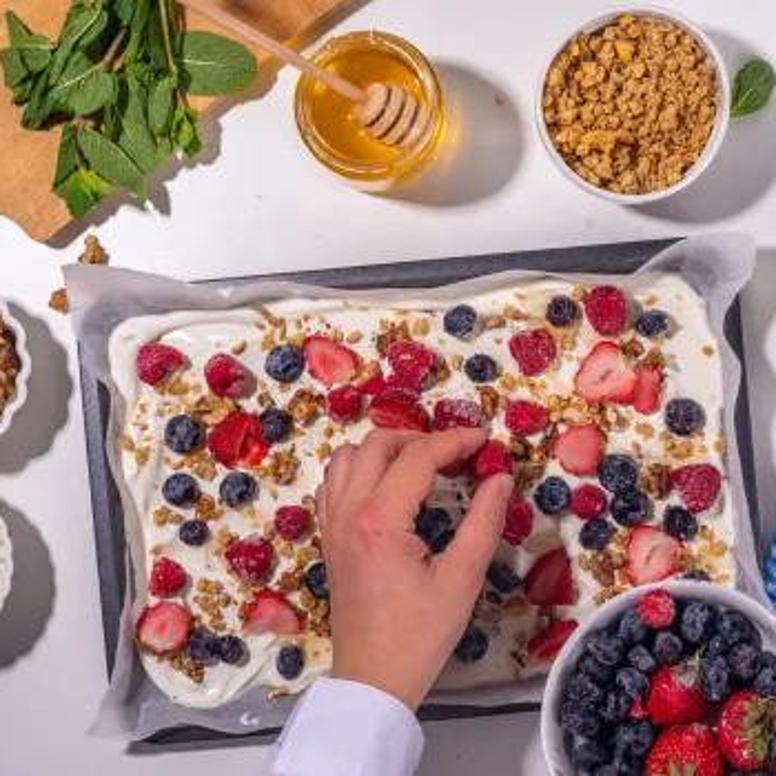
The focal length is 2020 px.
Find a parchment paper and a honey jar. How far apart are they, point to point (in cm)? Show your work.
Parchment paper: at (171, 295), depth ≈ 91.2 cm
Honey jar: at (340, 114), depth ≈ 93.3 cm
Offset in the image plane ≈ 11.3 cm
Depth offset = 93.3 - 91.2 = 2.1 cm
Distance = sqrt(offset in the image plane^2 + depth offset^2) = sqrt(11.3^2 + 2.1^2) = 11.5 cm
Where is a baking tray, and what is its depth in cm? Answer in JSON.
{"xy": [364, 280], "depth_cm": 91.5}
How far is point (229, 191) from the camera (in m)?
0.947
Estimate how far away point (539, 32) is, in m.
0.938
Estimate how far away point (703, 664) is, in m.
0.833
